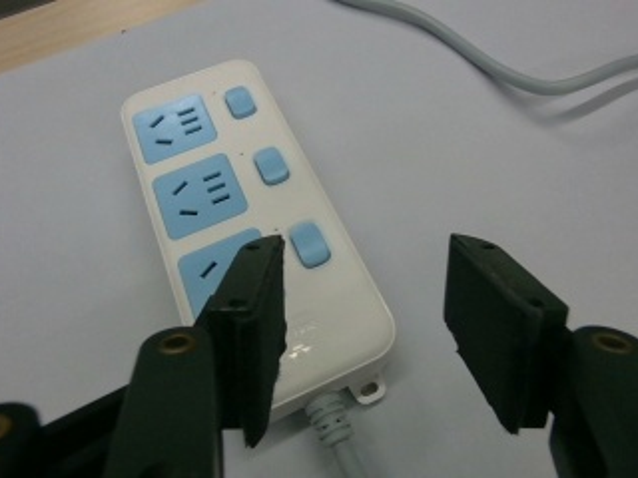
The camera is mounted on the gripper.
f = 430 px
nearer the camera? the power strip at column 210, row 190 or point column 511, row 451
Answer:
point column 511, row 451
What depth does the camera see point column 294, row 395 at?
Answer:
That's 14.5 centimetres.
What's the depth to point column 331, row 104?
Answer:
Around 24.5 centimetres.
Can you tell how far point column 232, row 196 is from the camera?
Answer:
Looks like 18.3 centimetres.
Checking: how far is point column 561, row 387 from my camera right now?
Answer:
Close to 7.0 centimetres.
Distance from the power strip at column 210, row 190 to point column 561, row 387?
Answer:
roughly 15.3 centimetres
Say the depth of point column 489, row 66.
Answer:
Close to 24.3 centimetres.
